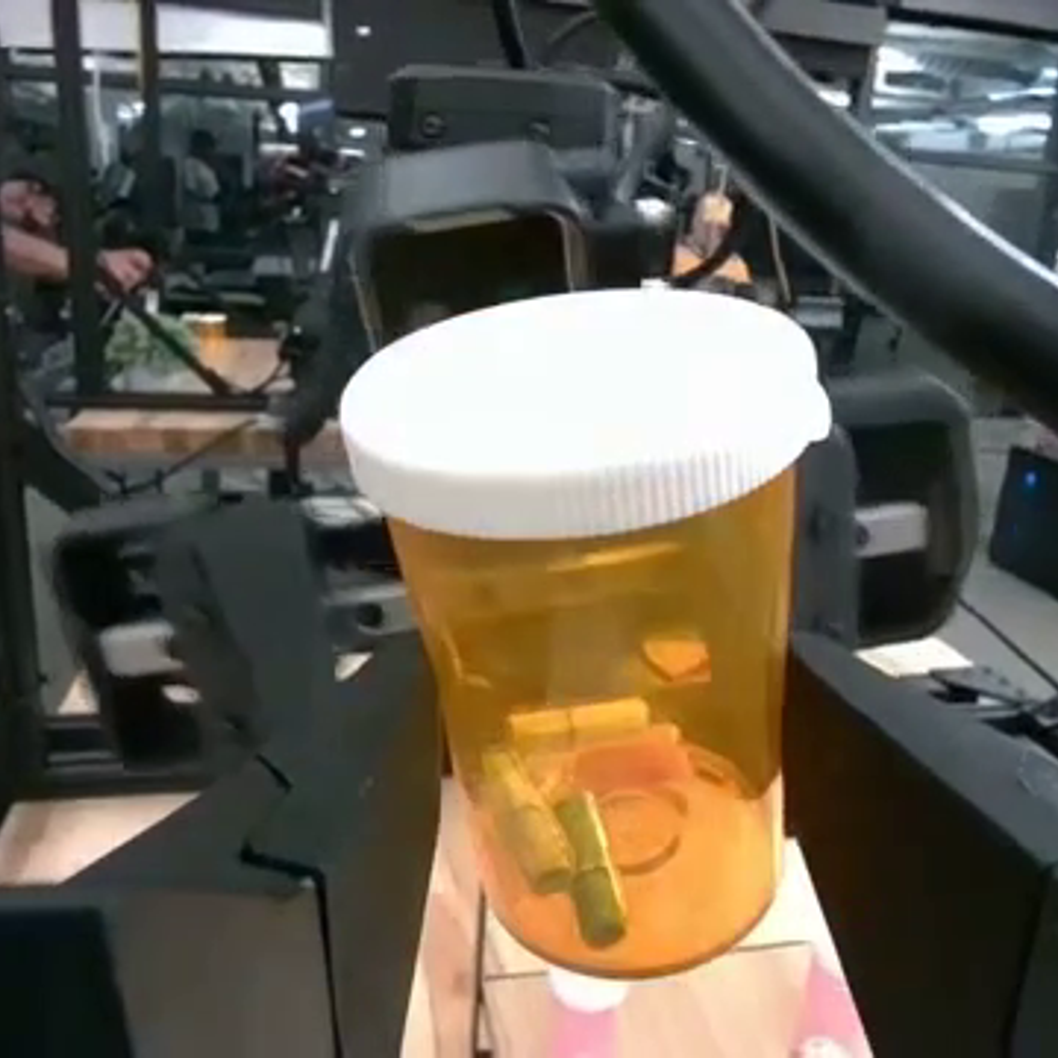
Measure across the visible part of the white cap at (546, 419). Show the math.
Real span ≈ 4.0 cm
Edges: (347, 448), (816, 381)
Span in the image = √((816 - 347)² + (448 - 381)²) = 474 px
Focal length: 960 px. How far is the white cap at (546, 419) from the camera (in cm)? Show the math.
Distance from the camera = focal length · real span / span in the image = 960 · 4.0 / 474 = 8.1 cm
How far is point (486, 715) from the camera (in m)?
0.09
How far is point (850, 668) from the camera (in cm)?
9.7
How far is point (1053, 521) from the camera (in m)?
3.31
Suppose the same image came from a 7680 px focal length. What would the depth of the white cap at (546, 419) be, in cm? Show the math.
Distance from the camera = focal length · real span / span in the image = 7680 · 4.0 / 474 = 64.8 cm
